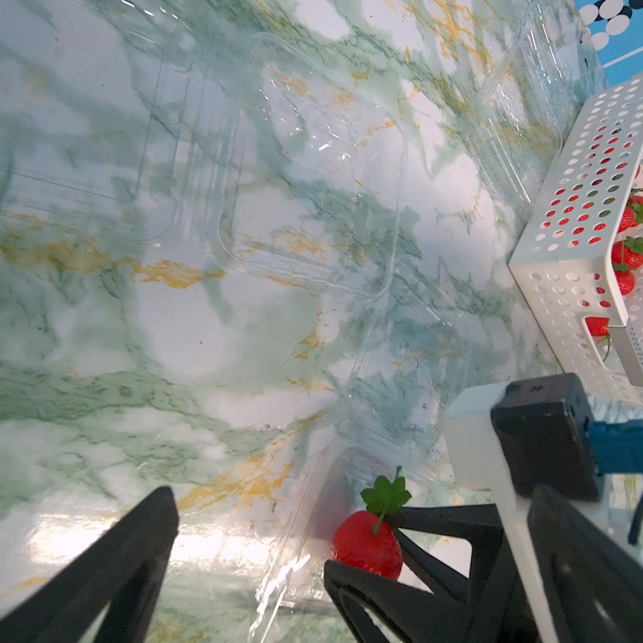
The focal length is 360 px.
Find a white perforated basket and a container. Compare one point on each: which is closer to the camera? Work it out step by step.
White perforated basket: pixel (562, 269), depth ≈ 29.2 cm
Container: pixel (308, 222), depth ≈ 20.7 cm
Depths: 20.7 < 29.2
Closer to the camera: container
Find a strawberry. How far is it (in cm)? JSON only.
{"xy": [366, 547], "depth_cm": 19.0}
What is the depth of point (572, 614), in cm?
8.0
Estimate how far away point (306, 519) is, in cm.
20.7
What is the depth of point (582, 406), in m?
0.120
